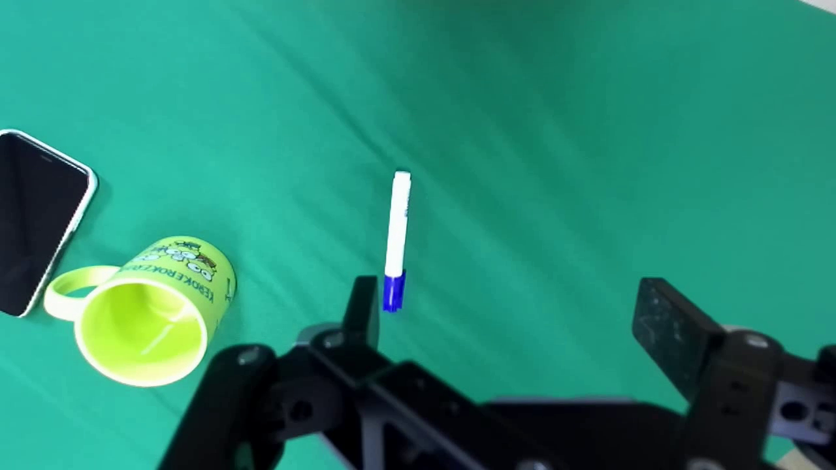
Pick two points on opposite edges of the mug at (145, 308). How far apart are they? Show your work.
Real size ≈ 9.4 cm
Edges: (129, 261), (171, 382)
Apparent size = √((171 − 129)² + (382 − 261)²) = 128 px
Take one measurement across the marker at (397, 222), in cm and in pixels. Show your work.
Real size ≈ 13.1 cm
Edges: (392, 312), (400, 171)
Apparent size = √((400 − 392)² + (312 − 171)²) = 141 px
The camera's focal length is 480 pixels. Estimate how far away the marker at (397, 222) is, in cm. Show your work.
Distance from the camera = focal length × real size / apparent size = 480 × 13.1 / 141 = 44.6 cm
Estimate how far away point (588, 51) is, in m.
0.41
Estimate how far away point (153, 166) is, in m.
0.39
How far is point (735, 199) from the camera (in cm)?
47.3
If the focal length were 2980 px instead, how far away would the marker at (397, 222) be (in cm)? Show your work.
Distance from the camera = focal length × real size / apparent size = 2980 × 13.1 / 141 = 276.9 cm
